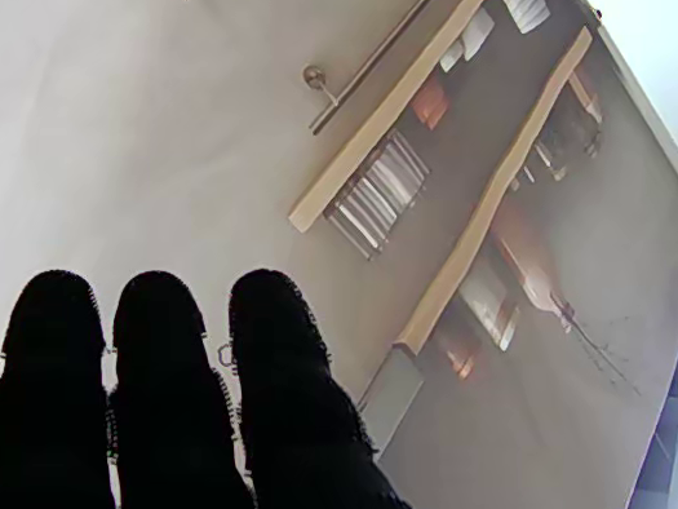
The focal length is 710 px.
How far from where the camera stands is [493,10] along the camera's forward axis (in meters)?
1.041

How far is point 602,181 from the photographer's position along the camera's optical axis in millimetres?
1143

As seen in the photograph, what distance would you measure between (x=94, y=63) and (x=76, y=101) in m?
0.047

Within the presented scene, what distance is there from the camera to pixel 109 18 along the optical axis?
698mm

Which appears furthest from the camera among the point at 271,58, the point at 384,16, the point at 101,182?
the point at 384,16

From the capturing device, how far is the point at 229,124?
77.6cm

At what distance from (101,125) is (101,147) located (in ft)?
0.076

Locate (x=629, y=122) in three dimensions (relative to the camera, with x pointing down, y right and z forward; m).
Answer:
(-0.215, 0.453, 1.215)

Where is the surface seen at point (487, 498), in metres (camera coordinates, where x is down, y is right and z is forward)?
(0.285, 0.167, 0.901)

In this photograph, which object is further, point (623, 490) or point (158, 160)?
point (623, 490)

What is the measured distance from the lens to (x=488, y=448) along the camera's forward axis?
35.94 inches

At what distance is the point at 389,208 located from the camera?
0.861 metres

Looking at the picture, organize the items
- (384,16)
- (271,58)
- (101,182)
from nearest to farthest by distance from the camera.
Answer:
1. (101,182)
2. (271,58)
3. (384,16)

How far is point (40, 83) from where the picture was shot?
0.647 metres

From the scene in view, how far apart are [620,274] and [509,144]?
0.278 meters

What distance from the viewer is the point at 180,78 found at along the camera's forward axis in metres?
0.744

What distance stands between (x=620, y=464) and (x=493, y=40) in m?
0.609

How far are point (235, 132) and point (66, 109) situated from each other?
0.195 m

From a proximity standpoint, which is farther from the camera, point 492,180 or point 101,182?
point 492,180

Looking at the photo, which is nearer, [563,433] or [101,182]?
[101,182]

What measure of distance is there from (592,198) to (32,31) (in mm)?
830

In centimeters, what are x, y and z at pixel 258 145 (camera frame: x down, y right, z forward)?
(-12.5, -9.3, 79.8)

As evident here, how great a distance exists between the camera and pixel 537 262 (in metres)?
1.020
